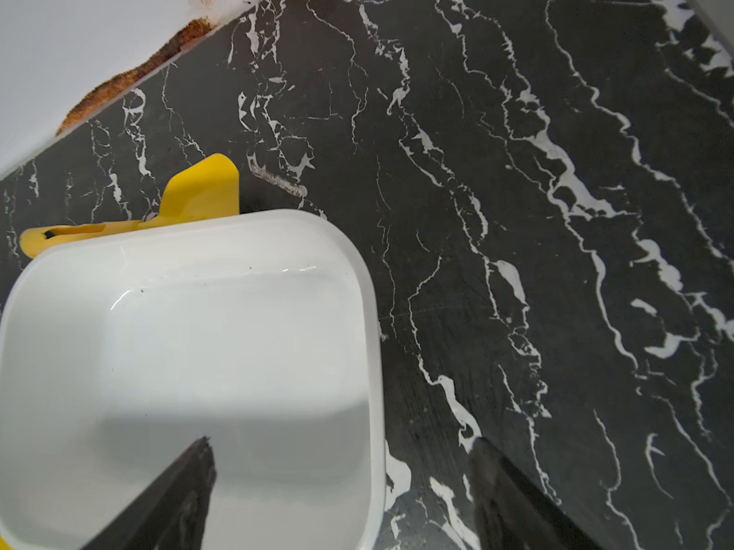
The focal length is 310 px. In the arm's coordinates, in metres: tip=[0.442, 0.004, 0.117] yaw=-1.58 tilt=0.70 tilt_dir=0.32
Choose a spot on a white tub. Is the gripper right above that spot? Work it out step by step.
White tub: at (181, 248)
Spot straight below the gripper: (386, 399)
Error right in the picture ≈ -0.126 m
Error up in the picture ≈ 0.088 m
Picture right, in the arm's axes = (cos(yaw), sin(yaw)) = (cos(-1.58), sin(-1.58)) = (-0.009, -1.000)
Picture up, in the arm's axes = (-sin(yaw), cos(yaw)) = (1.000, -0.009)
Move = error right · picture right + error up · picture up = -0.126 · (-0.009, -1.000) + 0.088 · (1.000, -0.009) = (0.089, 0.125) m
New position = tip + move = (0.442, 0.004) + (0.089, 0.125) = (0.531, 0.129) m
Distance to move = √(0.089² + 0.125²) = 0.153 m
Lined up (within 0.02 m)? 0.153 ≥ 0.02, so no
